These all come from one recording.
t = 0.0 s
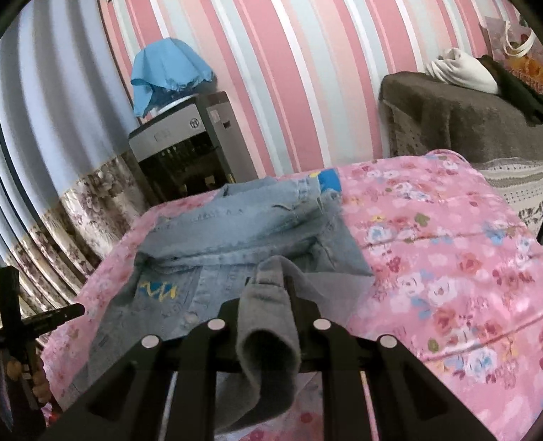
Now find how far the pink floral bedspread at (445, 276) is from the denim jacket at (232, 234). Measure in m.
0.311 metres
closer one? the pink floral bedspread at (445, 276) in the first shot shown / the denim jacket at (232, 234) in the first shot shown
the pink floral bedspread
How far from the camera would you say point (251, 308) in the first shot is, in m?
0.079 metres
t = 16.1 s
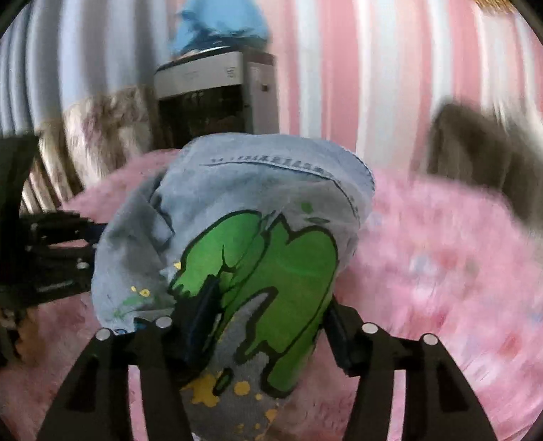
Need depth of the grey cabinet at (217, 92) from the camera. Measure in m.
0.556 metres
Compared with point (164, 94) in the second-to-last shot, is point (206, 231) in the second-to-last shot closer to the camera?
yes
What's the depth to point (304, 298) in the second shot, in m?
0.091 metres
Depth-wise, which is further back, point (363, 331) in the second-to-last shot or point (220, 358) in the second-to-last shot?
point (363, 331) in the second-to-last shot
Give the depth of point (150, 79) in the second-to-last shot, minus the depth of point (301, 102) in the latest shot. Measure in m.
-0.190 metres
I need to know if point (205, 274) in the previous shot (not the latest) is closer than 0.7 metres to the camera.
yes
